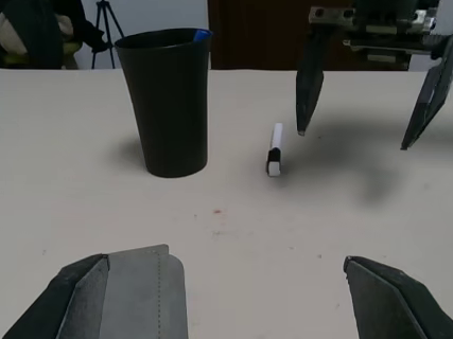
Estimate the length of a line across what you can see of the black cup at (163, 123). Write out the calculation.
Real span: about 13.2 cm
Edges: (163, 31), (163, 176)
Apparent span = 176 - 31 = 145 px
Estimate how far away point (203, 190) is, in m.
0.35
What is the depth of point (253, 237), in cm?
29.2
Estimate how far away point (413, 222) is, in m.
0.29
